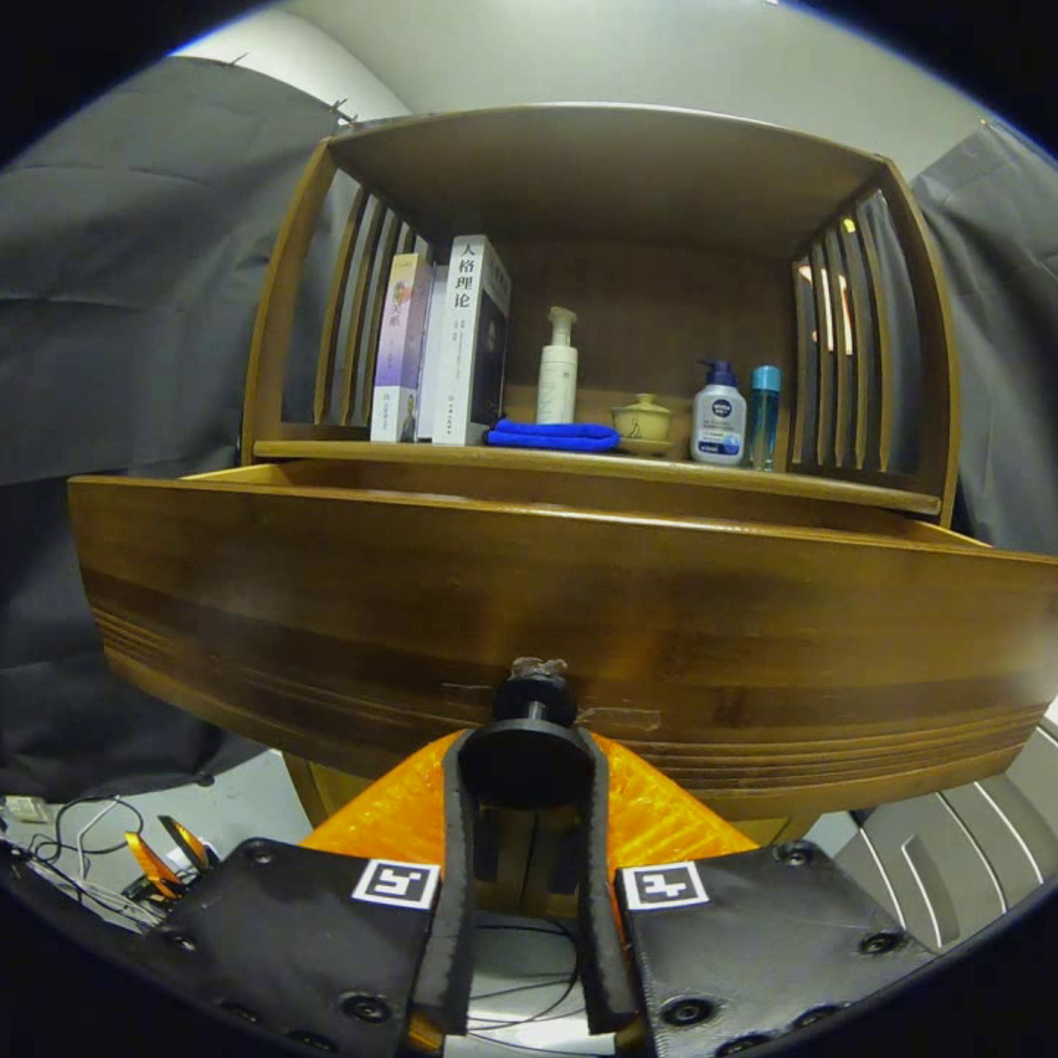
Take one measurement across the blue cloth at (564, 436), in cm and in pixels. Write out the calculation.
Actual size ≈ 13.3 cm
Opposite edges: (488, 432), (619, 439)
Apparent size = √((619 − 488)² + (439 − 432)²) = 131 px
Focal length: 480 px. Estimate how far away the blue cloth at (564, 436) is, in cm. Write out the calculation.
Depth = focal length × actual size / apparent size = 480 × 13.3 / 131 = 48.7 cm
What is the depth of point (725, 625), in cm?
13.9
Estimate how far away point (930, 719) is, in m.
0.14
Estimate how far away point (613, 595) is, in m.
0.14
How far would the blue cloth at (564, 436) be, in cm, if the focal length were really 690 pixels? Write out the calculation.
Depth = focal length × actual size / apparent size = 690 × 13.3 / 131 = 70.1 cm
